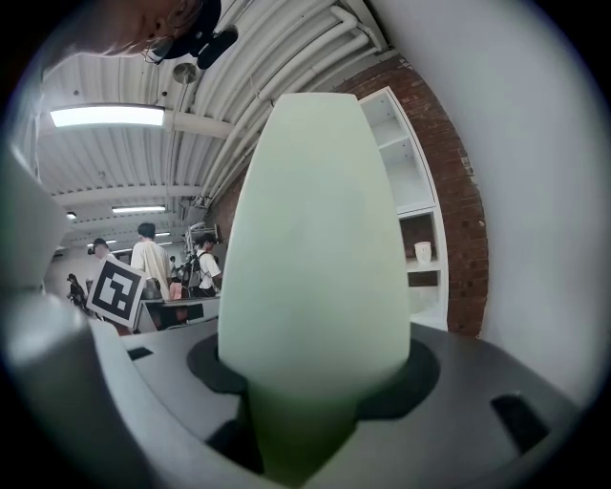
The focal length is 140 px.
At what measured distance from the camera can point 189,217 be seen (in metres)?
3.46

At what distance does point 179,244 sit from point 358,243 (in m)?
4.74

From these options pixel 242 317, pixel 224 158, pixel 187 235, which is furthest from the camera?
pixel 187 235

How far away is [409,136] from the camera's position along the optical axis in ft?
1.57

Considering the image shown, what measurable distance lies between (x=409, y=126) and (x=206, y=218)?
15.569ft

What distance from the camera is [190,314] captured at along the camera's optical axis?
0.14 metres

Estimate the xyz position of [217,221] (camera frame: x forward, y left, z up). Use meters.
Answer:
(3.050, 2.155, 0.519)

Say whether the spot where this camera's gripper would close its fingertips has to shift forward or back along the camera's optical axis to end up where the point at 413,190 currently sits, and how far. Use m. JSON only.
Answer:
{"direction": "forward", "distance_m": 0.601}

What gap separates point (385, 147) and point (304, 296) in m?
0.79

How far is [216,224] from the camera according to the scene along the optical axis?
309.2cm

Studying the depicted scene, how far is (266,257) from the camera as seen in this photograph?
5.4 cm

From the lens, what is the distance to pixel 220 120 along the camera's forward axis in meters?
1.32

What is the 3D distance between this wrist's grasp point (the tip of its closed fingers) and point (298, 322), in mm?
62

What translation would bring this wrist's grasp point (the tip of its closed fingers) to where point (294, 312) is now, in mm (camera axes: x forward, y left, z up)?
(-57, -2, 28)

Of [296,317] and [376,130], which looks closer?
[296,317]

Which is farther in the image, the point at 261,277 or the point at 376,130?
the point at 376,130

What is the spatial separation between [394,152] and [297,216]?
33.01 inches

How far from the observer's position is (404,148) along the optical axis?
0.56 metres

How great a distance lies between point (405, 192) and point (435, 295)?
25.45 inches

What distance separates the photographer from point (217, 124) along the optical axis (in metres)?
1.28

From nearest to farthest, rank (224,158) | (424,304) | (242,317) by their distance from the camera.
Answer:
1. (242,317)
2. (424,304)
3. (224,158)

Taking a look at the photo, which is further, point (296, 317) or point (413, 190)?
point (413, 190)

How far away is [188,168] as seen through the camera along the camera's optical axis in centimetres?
201.7

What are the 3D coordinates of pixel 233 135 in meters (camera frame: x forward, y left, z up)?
(1.281, 0.839, 1.203)

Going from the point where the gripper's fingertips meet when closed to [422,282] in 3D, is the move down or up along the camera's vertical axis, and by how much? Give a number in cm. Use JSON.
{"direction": "down", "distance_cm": 19.5}

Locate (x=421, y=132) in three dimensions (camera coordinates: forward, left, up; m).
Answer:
(0.672, -0.750, 0.739)
